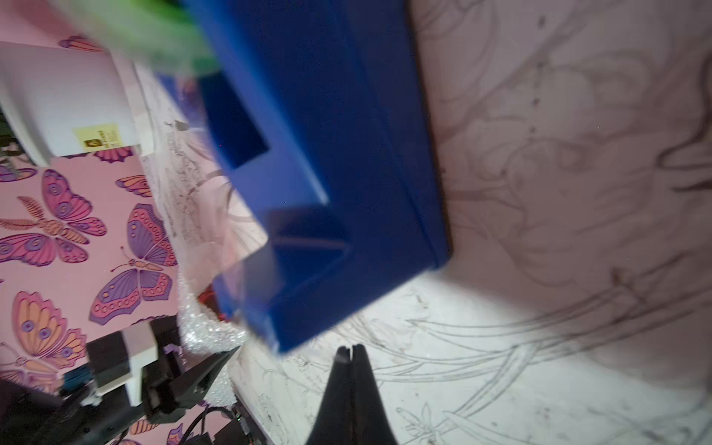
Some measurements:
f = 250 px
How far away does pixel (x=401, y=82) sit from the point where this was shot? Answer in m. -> About 0.075 m.
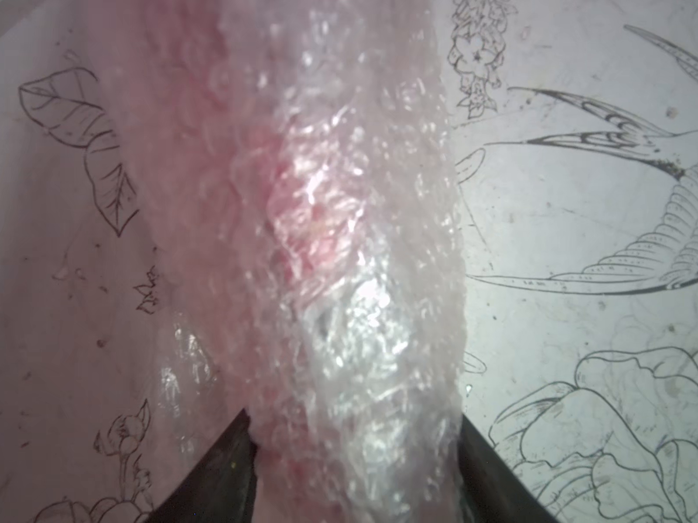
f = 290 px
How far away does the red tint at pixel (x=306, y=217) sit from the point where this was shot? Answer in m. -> About 0.059 m.
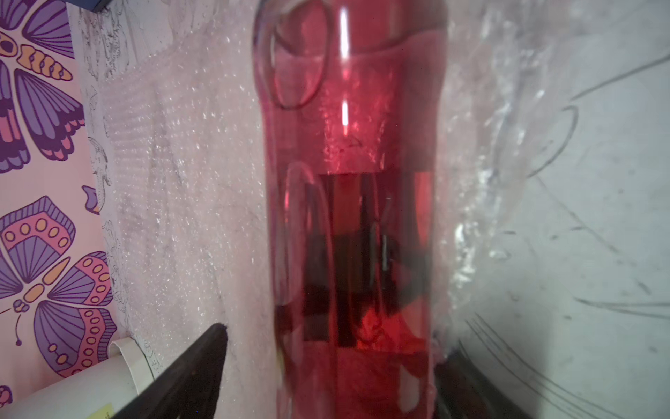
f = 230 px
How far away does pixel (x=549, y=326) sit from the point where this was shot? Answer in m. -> About 0.072 m.
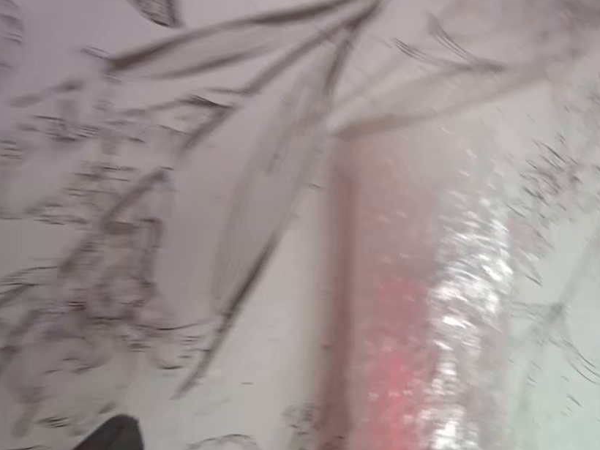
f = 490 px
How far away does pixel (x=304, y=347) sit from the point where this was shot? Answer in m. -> About 0.288 m.
